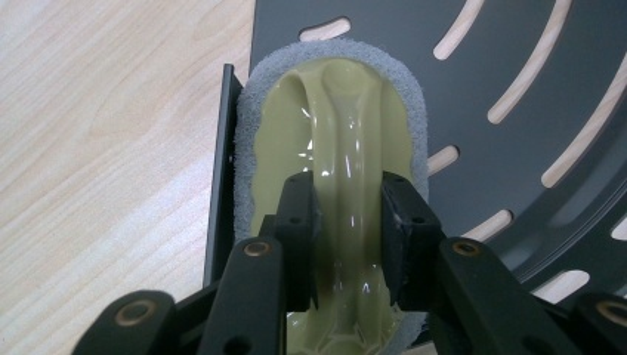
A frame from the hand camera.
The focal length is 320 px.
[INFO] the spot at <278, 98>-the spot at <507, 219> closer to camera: spot at <278, 98>
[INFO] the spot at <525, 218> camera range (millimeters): 153
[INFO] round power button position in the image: Can't see any round power button.
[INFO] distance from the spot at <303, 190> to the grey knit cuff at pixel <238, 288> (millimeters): Can't see any grey knit cuff.
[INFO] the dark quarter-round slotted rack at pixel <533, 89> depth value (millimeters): 155
